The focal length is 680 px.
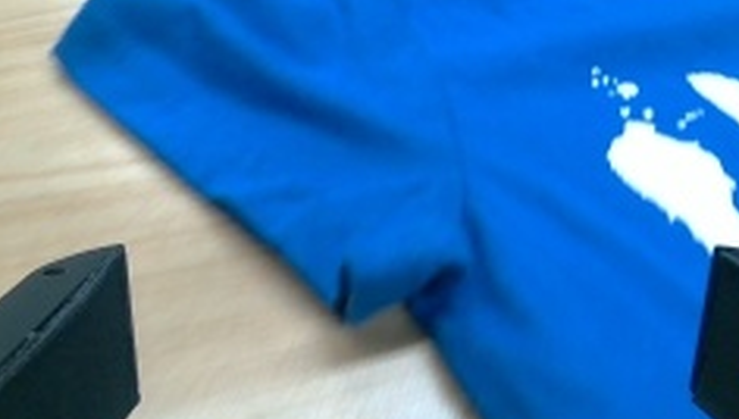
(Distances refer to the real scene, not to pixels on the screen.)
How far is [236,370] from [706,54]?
7.05 inches

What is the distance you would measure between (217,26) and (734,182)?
0.14 m

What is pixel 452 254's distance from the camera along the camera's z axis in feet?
0.46

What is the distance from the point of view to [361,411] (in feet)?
0.42

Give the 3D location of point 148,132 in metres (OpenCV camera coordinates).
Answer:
(-0.054, -0.019, 0.167)

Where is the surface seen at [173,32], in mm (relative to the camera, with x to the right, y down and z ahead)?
(-52, -47, 181)

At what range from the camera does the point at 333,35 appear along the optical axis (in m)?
0.19

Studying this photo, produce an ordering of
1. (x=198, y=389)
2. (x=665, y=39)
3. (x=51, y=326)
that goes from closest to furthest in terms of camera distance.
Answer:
(x=51, y=326), (x=198, y=389), (x=665, y=39)

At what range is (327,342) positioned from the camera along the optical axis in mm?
138

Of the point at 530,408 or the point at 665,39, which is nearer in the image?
the point at 530,408

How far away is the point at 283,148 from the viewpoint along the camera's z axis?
6.57 inches

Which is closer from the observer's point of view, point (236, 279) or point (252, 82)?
point (236, 279)

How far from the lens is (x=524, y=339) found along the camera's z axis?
0.14 meters

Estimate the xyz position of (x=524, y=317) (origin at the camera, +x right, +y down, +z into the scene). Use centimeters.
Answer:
(3.2, 2.3, 14.2)

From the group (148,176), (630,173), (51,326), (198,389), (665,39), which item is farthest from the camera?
(665,39)

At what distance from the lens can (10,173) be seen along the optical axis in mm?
154

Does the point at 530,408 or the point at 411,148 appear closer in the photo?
the point at 530,408

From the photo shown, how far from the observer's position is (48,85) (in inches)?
6.85

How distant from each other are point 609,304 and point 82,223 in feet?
0.38

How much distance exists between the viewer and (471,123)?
184mm

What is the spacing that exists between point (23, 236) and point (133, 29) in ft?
0.22

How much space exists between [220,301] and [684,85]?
153 mm

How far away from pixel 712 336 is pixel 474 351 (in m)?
0.06
